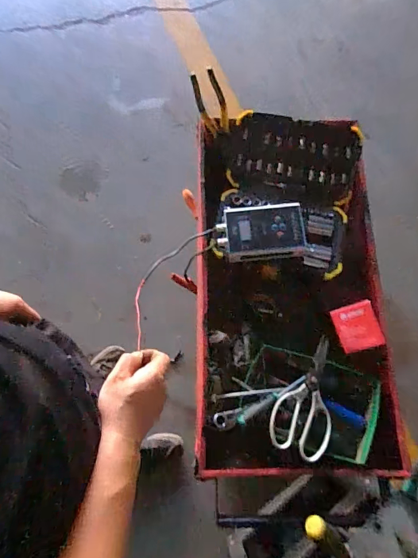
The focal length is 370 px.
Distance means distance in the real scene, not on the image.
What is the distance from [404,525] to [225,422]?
30.6 centimetres

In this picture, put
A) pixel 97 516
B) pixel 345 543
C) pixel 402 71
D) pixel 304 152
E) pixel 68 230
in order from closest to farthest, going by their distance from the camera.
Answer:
1. pixel 97 516
2. pixel 345 543
3. pixel 304 152
4. pixel 68 230
5. pixel 402 71

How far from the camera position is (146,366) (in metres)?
0.477

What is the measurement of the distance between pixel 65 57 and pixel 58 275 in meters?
1.122

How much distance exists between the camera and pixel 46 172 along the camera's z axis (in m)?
1.642

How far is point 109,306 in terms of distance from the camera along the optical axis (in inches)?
56.34

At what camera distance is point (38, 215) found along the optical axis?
5.192 ft

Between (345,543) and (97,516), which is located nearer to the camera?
(97,516)

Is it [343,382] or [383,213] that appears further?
[383,213]

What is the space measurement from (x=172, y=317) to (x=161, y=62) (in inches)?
48.88

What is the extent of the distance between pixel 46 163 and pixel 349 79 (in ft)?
5.057

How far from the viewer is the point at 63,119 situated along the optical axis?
5.654 feet

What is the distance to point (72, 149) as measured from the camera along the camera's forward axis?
5.508ft

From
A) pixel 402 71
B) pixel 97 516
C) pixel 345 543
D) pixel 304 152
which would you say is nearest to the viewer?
pixel 97 516

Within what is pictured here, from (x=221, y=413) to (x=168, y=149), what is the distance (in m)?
1.378

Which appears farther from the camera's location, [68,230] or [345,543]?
[68,230]

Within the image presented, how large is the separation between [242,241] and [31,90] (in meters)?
1.622

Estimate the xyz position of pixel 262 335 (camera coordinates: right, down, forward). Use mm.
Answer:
(101, 107, 701)

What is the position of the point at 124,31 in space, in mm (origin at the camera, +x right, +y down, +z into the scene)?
(-422, -1232, 1851)

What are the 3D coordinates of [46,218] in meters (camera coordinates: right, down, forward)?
(-0.692, -0.255, 1.578)

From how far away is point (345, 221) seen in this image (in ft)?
2.441

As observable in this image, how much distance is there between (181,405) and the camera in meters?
1.309

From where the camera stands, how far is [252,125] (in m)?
0.764
